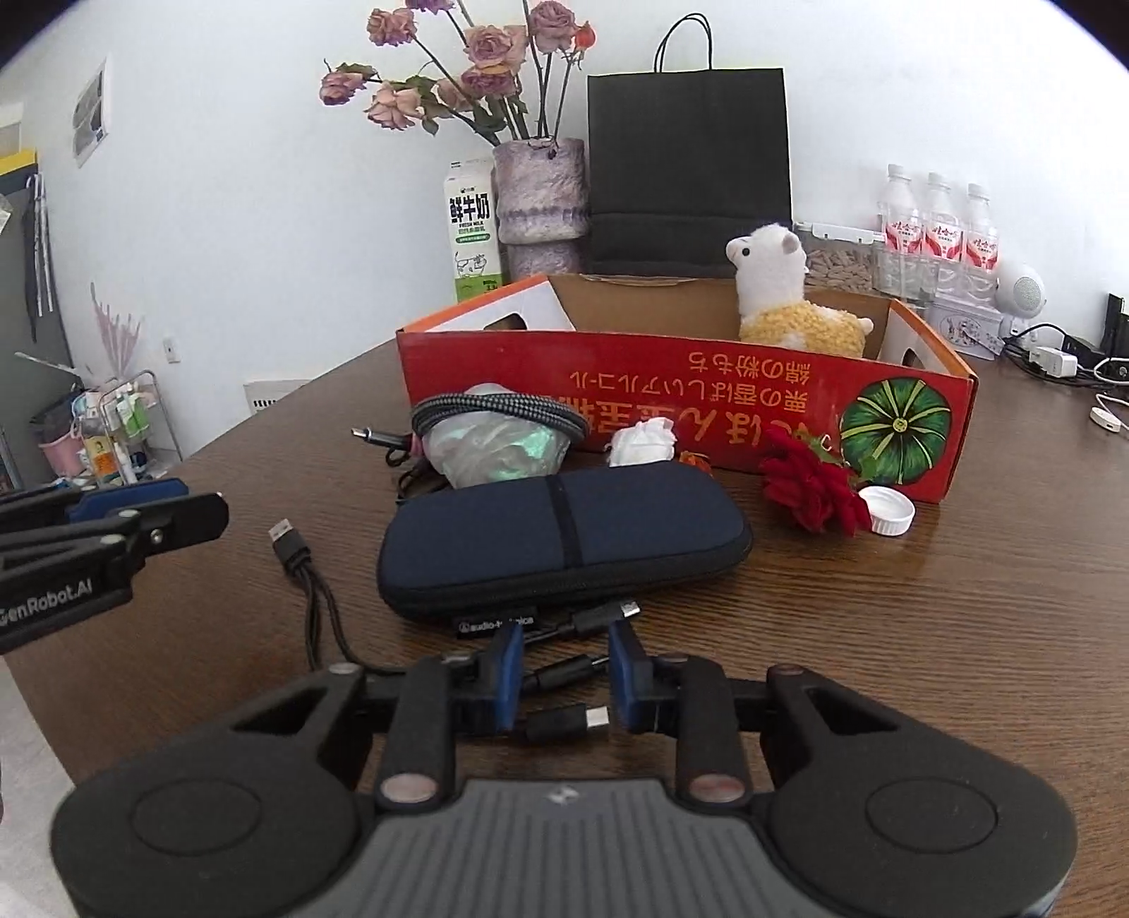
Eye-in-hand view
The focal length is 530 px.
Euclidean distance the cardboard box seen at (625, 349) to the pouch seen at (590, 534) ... 11.5 centimeters
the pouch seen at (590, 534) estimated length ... 13.9 centimeters
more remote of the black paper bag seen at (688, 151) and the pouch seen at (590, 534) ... the black paper bag
